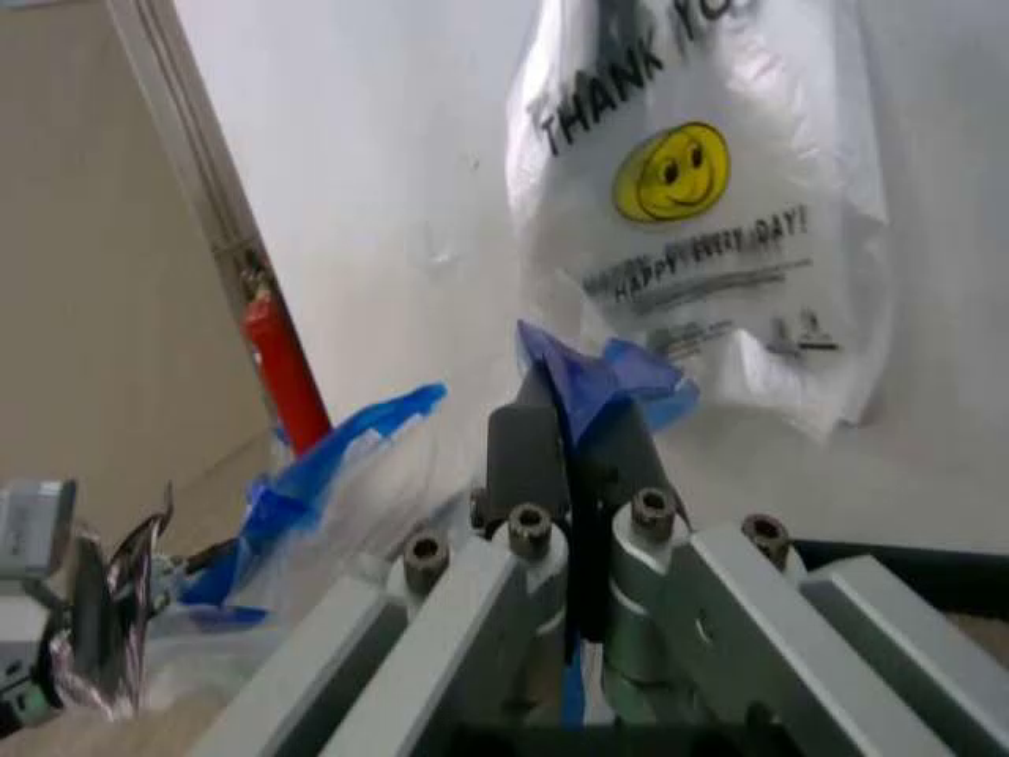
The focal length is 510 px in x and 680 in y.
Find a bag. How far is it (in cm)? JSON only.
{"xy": [691, 164], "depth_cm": 44.7}
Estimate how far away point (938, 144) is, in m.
0.377
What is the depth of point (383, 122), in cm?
69.0
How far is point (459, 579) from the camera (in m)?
0.075
